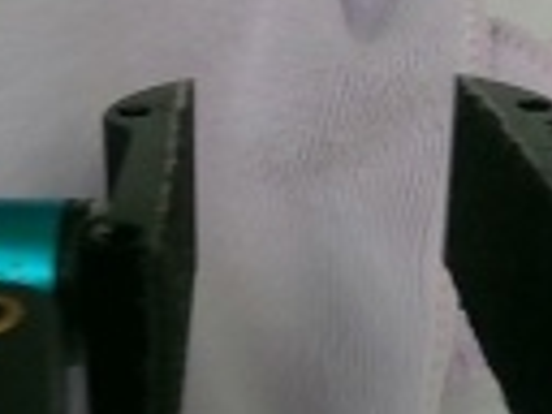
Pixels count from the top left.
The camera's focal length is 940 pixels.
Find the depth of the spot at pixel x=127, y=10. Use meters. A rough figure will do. From where the picture was taken, the spot at pixel x=127, y=10 is about 0.16 metres away.
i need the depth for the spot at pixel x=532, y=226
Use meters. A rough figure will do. In camera coordinates, the spot at pixel x=532, y=226 has a depth of 0.09 metres.
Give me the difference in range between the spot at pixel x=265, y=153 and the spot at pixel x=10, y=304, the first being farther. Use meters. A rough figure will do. The depth gap between the spot at pixel x=10, y=304 and the farther spot at pixel x=265, y=153 is 0.09 metres.
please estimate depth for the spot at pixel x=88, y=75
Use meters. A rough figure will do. The spot at pixel x=88, y=75 lies at roughly 0.16 metres from the camera.
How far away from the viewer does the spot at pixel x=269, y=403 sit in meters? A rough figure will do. Measured from the camera, the spot at pixel x=269, y=403 is 0.15 metres away.
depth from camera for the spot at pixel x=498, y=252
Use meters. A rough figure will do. The spot at pixel x=498, y=252 lies at roughly 0.09 metres from the camera.
